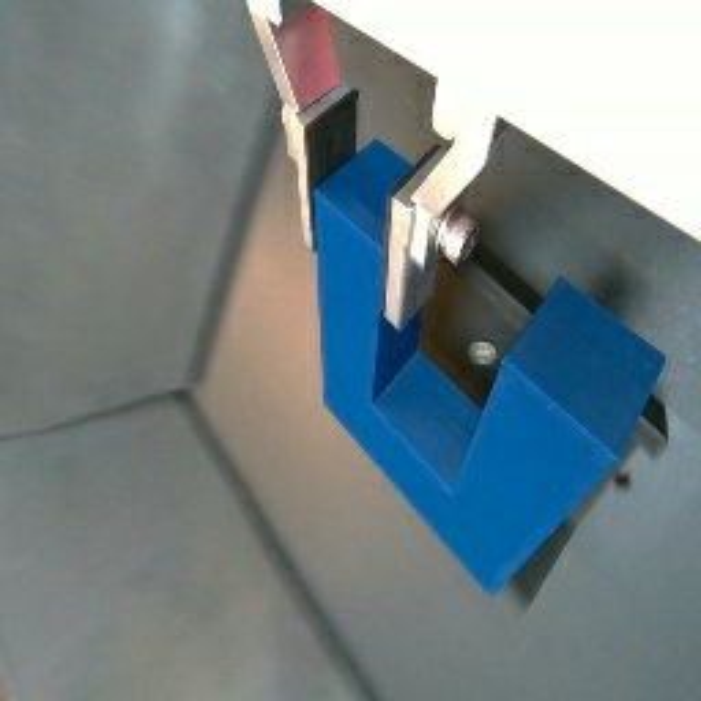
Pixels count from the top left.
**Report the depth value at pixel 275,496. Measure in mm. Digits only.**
340

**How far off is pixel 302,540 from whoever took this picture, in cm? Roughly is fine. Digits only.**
33

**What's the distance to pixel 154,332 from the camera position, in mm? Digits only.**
359

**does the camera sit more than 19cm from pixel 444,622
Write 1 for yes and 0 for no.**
1

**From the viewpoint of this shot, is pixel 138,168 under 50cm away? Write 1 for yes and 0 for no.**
1

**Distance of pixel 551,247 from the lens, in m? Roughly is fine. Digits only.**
0.21

